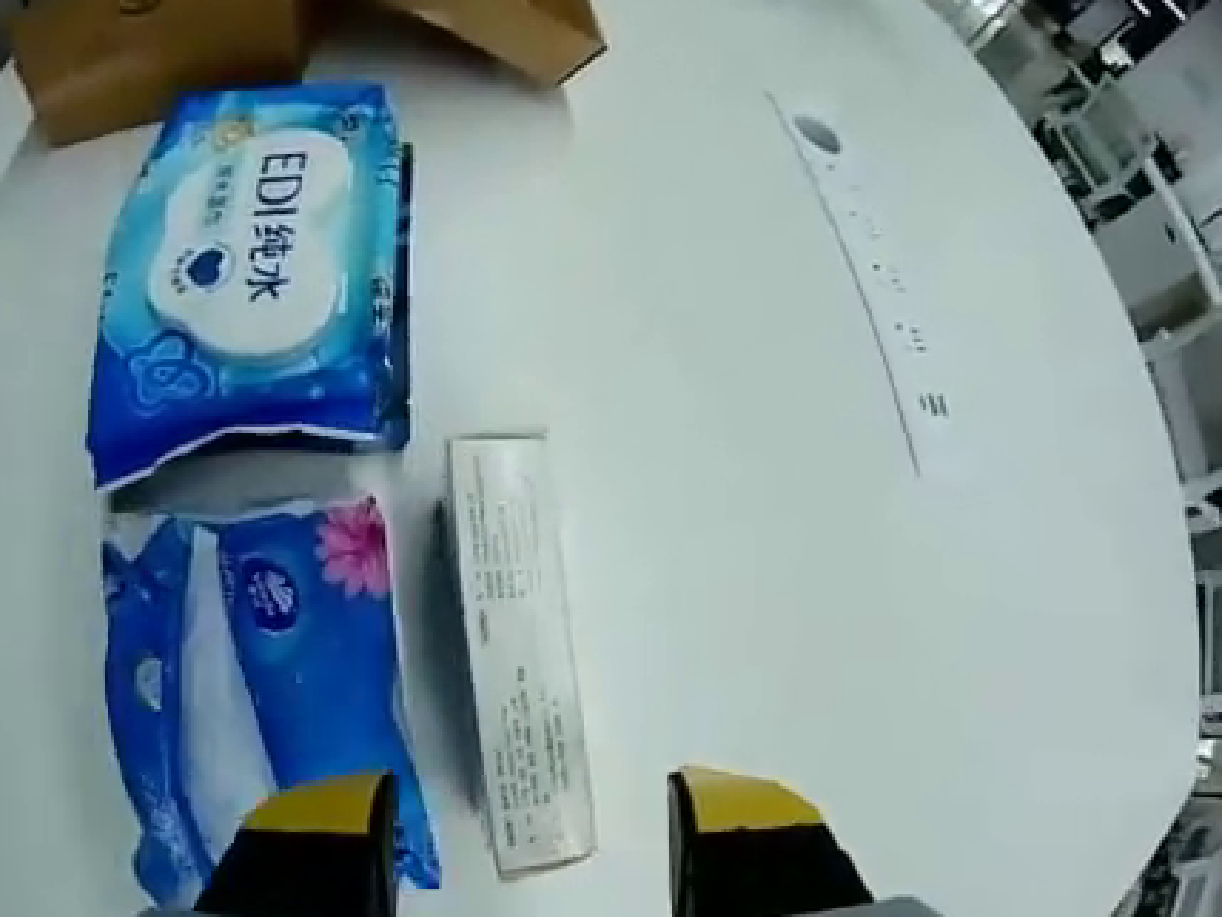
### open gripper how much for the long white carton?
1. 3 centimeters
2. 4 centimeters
1

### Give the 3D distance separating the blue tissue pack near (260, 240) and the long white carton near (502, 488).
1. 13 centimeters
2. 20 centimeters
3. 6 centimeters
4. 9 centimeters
1

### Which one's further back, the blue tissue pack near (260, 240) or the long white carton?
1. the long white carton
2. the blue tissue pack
2

